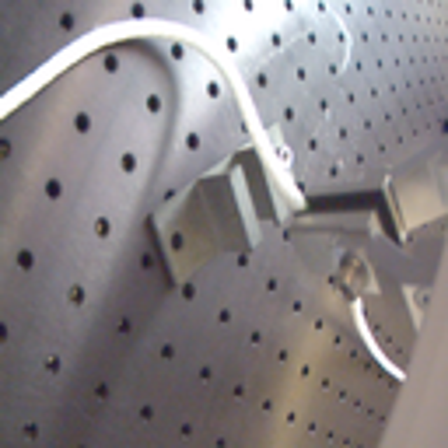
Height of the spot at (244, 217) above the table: 0.030 metres
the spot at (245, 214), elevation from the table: 0.030 metres
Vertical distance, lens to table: 0.154 metres
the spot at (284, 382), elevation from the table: 0.000 metres
